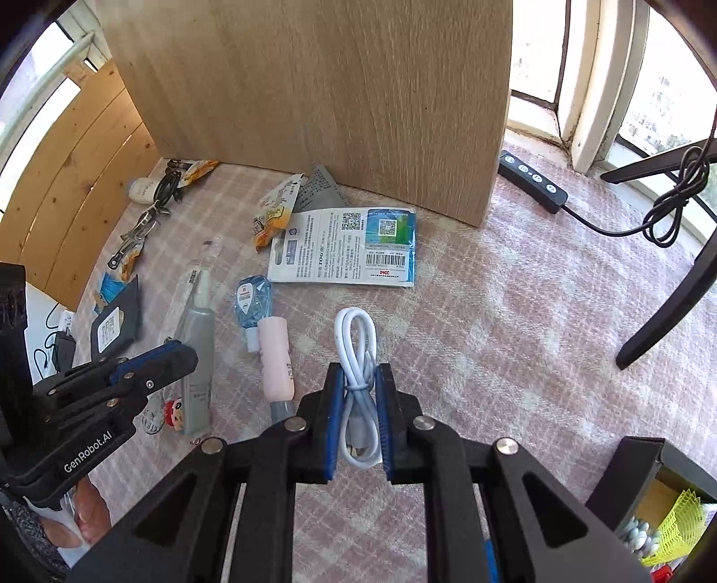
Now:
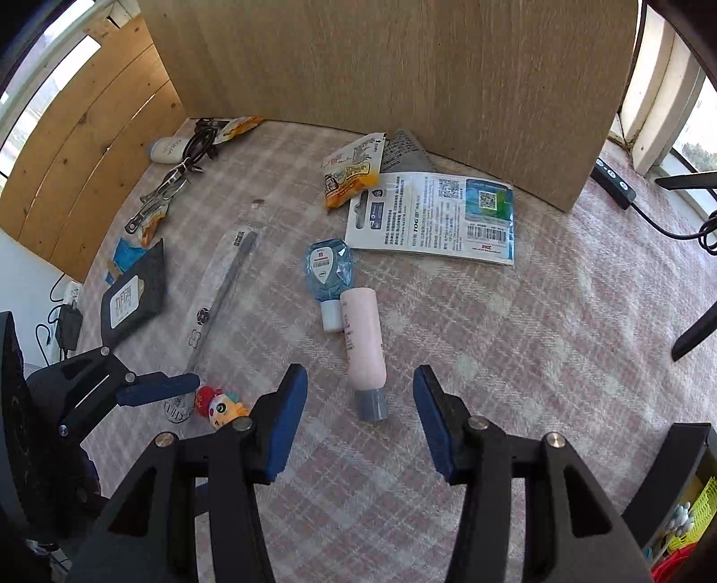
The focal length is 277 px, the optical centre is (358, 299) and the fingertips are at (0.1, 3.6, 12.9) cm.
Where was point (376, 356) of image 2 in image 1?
[282, 374]
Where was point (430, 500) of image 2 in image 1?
[341, 502]
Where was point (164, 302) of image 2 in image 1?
[139, 330]
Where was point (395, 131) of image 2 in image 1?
[313, 169]
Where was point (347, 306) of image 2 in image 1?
[260, 333]
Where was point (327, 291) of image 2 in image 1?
[250, 320]
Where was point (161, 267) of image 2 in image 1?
[137, 300]
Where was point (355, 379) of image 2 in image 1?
[267, 393]
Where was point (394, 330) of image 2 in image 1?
[303, 352]
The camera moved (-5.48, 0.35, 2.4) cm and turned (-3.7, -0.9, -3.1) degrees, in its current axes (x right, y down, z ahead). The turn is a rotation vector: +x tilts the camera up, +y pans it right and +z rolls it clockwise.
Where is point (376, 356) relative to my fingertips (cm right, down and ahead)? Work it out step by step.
Same point in image 1: (282, 374)
Lens distortion: small
Without the rotation = (282, 374) rotated by (3.7, 0.9, 3.1) degrees = (284, 351)
Disparity in x = 284 − 376 = -92 px
Pixels from centre = 284 − 358 = -74 px
Depth = (focal length × move right − pixels from centre × move ahead) ÷ disparity = (277 × (-5.48) − (-74) × 2.4) ÷ (-92) = (-1517.96 − (-177.6)) ÷ (-92) = -1340.36 ÷ (-92) = 14.6 cm
Right of the camera = (x − centre x) × depth ÷ focal length = (376 − 358) × 14.6 ÷ 277 = 0.9 cm
Down from the camera = (y − centre y) × depth ÷ focal length = (356 − 299) × 14.6 ÷ 277 = 3.0 cm
Offset = (right, down, depth) − fingertips = (0.9, 3.0, 14.6) − (0.1, 3.6, 12.9) = (0.8, -0.6, 1.7) cm
Between the fingers? no
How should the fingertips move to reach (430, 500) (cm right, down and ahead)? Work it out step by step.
Same point in image 1: (341, 502)
Lens distortion: too large to triangulate
Depth ≈ 12.1 cm
Right of the camera ≈ 4.0 cm
Down from the camera ≈ 11.2 cm
Offset = (right, down, depth) − fingertips = (4.0, 11.2, 12.1) − (0.1, 3.6, 12.9) = (3.9, 7.6, -0.8) cm
Between the fingers? no
